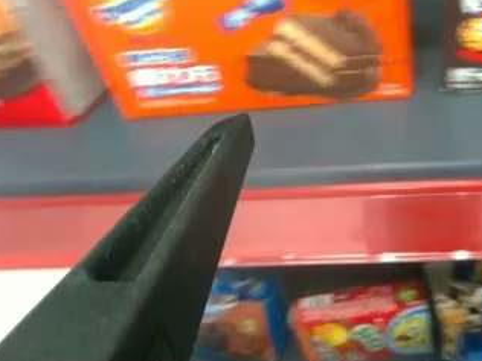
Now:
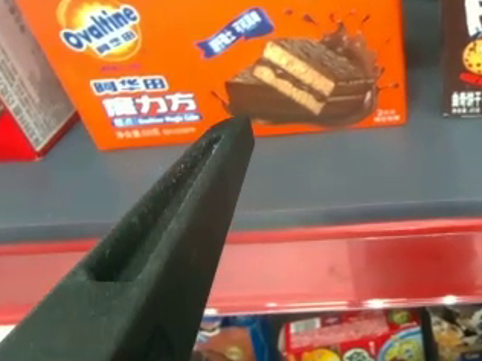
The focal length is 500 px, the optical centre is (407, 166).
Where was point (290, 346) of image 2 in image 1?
[302, 320]
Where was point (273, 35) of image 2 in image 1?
[286, 12]
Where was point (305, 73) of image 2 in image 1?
[313, 48]
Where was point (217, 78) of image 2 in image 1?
[234, 51]
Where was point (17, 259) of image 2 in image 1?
[55, 211]
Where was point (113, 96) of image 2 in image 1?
[139, 68]
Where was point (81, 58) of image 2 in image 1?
[110, 32]
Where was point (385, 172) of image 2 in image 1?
[386, 139]
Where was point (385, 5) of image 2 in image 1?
out of view
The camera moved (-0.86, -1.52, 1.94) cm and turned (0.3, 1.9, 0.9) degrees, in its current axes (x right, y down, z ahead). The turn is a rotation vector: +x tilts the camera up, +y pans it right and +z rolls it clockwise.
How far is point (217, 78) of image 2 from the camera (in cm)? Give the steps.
Same point in image 1: (234, 51)
Lens distortion: small
With the camera's turn undone = (234, 51) rotated by (-0.3, -1.9, -0.9) degrees = (214, 55)
Shift in y = 55 - 78 = -23 px
Pixels from centre = 55 - 166 = -111 px
Depth = (focal length * move down - pixels from centre * move ahead) / shift = (500 * (-1.52) - (-111) * 1.94) / (-23) = (-760 - (-215.34)) / (-23) = -544.66 / (-23) = 23.7 cm
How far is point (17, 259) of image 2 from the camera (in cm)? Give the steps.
Same point in image 1: (55, 211)
Lens distortion: too large to triangulate
Depth: about 22.0 cm
